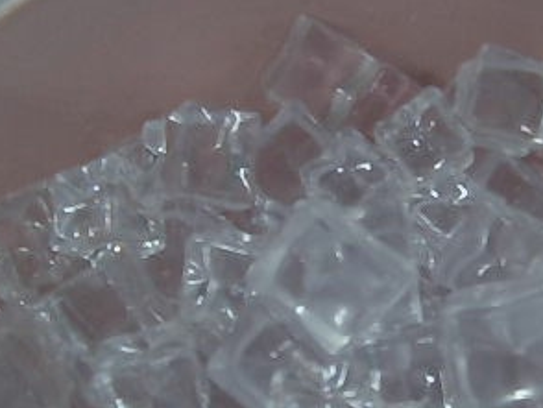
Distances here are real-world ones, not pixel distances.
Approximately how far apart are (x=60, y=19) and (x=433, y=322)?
4.48 inches

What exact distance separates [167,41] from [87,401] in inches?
3.95

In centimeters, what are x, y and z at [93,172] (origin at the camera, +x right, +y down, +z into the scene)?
(-3.9, -0.7, 19.4)

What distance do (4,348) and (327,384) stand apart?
63 mm

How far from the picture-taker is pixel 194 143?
0.204 metres

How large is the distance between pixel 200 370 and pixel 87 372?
0.023m

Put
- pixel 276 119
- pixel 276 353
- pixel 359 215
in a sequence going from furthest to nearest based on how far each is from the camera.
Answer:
pixel 276 119, pixel 359 215, pixel 276 353

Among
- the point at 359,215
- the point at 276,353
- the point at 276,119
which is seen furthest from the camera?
the point at 276,119

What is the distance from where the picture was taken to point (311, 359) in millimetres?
164

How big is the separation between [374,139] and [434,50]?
2.9 centimetres

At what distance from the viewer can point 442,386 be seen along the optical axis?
0.160 m

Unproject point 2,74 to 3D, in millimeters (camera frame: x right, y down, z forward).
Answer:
(-61, -29, 204)

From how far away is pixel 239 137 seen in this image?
20.6 centimetres

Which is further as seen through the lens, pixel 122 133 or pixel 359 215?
pixel 122 133

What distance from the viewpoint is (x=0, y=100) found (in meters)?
0.204

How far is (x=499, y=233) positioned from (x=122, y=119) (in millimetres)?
102

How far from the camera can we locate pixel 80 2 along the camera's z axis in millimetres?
213

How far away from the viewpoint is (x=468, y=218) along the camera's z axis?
185 millimetres

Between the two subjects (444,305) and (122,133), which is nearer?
(444,305)

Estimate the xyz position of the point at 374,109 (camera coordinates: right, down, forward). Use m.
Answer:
(0.028, -0.025, 0.234)

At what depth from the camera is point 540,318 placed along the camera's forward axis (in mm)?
160

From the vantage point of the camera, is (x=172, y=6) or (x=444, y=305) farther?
(x=172, y=6)

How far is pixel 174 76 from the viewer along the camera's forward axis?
0.230 meters
